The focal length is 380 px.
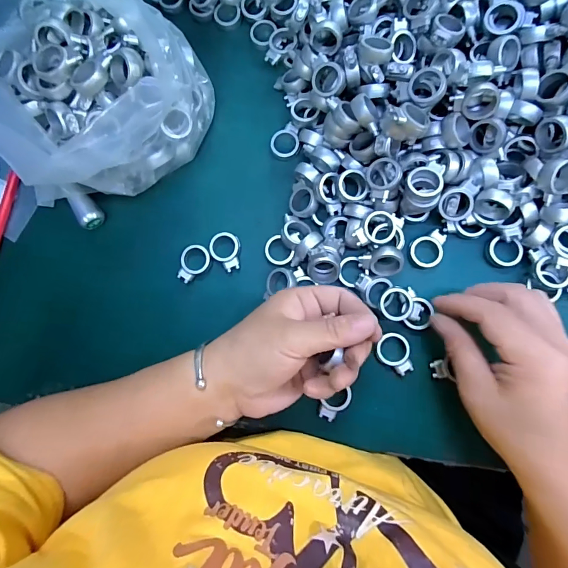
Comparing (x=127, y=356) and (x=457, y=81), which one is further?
(x=127, y=356)

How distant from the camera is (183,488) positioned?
0.21 metres

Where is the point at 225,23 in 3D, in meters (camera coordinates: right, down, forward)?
(-0.055, -0.244, 0.333)

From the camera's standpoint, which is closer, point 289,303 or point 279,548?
point 279,548

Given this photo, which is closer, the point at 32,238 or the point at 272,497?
the point at 272,497

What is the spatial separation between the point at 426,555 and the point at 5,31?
0.44m

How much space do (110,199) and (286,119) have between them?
178 millimetres

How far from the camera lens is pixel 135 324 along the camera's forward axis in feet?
1.12

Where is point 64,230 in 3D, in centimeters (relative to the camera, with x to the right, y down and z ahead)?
(-20.1, -5.0, 34.2)

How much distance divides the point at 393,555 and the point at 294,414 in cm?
12.7

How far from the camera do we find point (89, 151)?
10.76 inches

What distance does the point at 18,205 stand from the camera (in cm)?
34.7

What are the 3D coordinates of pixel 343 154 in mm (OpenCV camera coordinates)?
(49, -108, 307)

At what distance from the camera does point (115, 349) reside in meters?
0.34

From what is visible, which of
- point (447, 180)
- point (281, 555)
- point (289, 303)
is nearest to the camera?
point (281, 555)

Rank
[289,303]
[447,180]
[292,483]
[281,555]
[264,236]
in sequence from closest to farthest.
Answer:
[281,555] < [292,483] < [289,303] < [447,180] < [264,236]

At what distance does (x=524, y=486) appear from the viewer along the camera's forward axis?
0.25 m

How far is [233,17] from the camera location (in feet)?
1.09

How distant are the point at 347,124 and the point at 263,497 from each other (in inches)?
9.96

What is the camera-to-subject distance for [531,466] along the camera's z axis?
0.780ft

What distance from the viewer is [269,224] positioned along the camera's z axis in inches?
13.05

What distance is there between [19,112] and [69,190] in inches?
2.84

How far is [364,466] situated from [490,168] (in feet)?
0.78
